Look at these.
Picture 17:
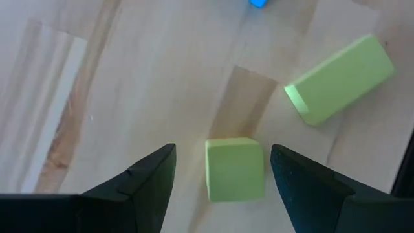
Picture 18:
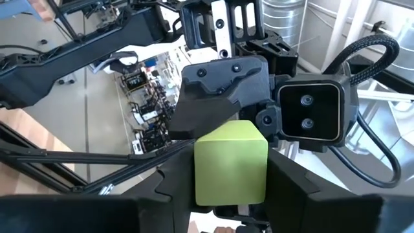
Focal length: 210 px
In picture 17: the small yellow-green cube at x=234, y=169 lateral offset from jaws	right by 0.4 cm
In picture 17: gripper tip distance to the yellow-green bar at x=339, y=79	8.3 cm
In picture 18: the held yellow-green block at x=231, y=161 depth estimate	8.6 cm
